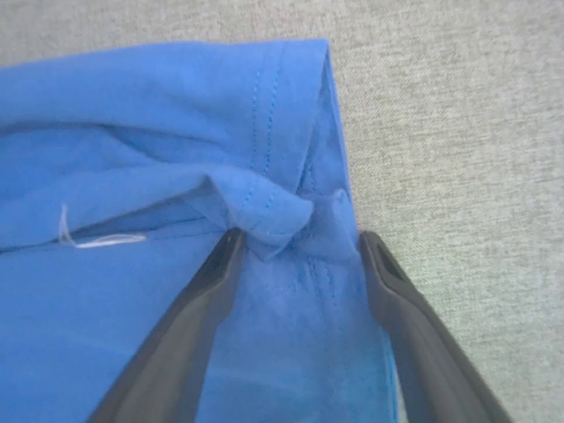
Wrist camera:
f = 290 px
> Which is farther out, the spot at [199, 296] or the spot at [402, 205]?
the spot at [402, 205]
> Estimate the distance between the camera and the spot at [128, 264]. A rough figure will do.
0.10 m
> What depth would a depth sensor at the camera report for the spot at [328, 203]? A rough figure will do.
0.09 m
